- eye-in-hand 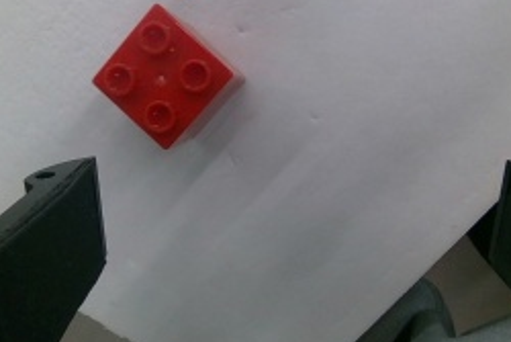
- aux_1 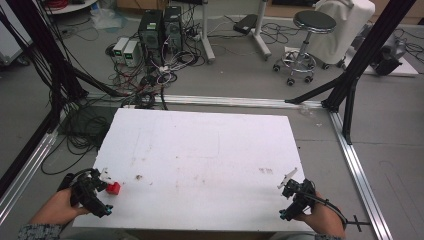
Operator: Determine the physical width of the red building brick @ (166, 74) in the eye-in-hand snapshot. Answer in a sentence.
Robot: To grasp the red building brick @ (166, 74) in the eye-in-hand snapshot, the gripper must open about 0.031 metres.
